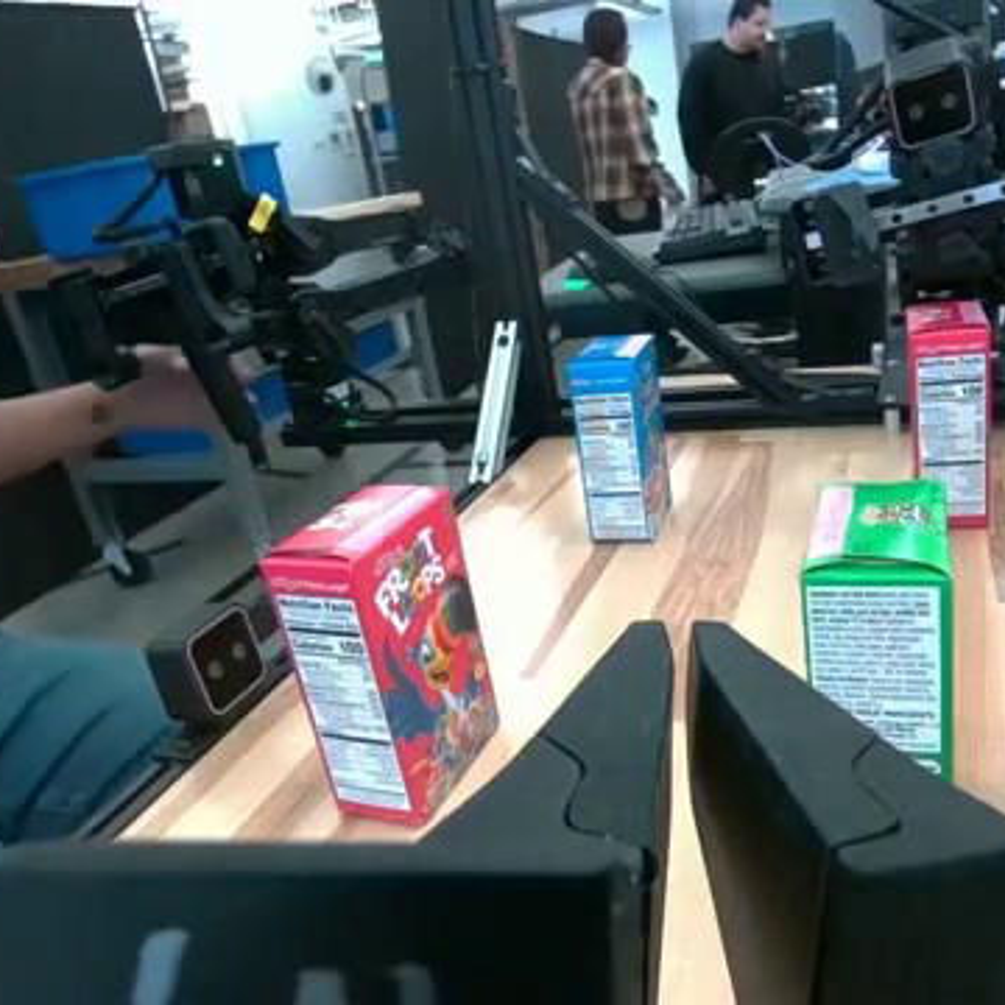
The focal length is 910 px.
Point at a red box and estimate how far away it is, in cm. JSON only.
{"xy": [369, 587], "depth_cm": 32.9}
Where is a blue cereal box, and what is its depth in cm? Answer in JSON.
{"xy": [623, 470], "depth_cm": 56.7}
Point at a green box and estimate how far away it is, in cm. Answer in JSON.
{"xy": [877, 598], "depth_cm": 25.7}
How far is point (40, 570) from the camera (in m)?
2.769
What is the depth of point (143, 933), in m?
0.035
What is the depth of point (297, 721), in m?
0.446
